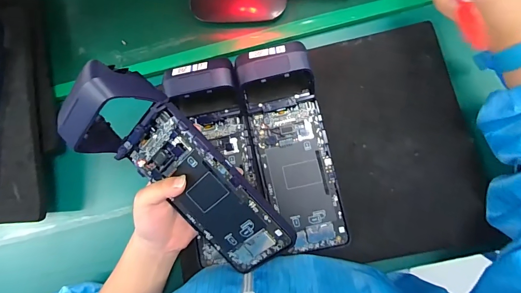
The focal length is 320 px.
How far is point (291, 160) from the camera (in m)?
0.323
